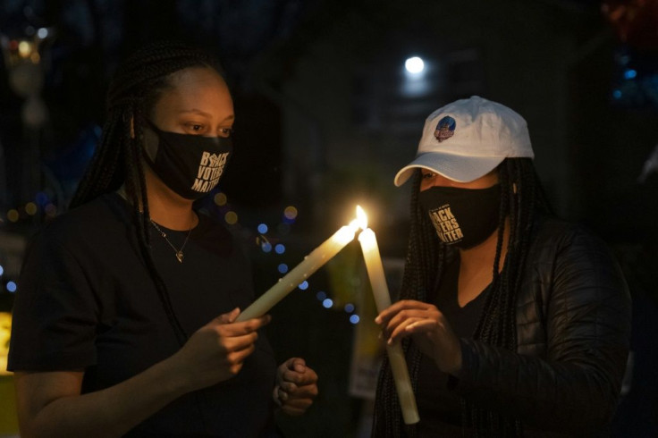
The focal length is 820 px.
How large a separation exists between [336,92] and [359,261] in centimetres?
477

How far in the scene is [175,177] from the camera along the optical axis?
2529 mm

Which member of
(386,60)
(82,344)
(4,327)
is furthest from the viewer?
(386,60)

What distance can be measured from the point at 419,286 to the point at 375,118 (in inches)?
262

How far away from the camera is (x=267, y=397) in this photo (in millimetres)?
2576

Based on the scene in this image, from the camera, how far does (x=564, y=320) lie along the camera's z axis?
8.36 ft

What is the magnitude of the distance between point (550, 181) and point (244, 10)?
507 centimetres

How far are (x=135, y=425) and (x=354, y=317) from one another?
385 cm

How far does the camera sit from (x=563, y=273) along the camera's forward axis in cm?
263

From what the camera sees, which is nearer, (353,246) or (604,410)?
(604,410)

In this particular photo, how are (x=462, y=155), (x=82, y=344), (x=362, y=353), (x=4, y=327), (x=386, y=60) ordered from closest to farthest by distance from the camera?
(x=82, y=344) → (x=462, y=155) → (x=4, y=327) → (x=362, y=353) → (x=386, y=60)

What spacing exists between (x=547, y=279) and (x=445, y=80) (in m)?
5.04

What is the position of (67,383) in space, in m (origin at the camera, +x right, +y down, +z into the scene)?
(-0.69, 0.43, 2.15)

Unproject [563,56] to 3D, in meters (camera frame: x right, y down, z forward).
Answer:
(1.83, -1.26, 6.36)

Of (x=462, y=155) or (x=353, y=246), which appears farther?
(x=353, y=246)

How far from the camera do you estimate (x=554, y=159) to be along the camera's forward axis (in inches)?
233

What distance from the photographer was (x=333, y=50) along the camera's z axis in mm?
10039

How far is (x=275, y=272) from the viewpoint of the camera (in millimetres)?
6113

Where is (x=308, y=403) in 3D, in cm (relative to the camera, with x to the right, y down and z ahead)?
(-7, 60, 266)

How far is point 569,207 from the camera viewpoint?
18.2 ft

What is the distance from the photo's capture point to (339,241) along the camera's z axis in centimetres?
203

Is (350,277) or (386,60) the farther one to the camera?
(386,60)

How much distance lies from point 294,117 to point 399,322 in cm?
809
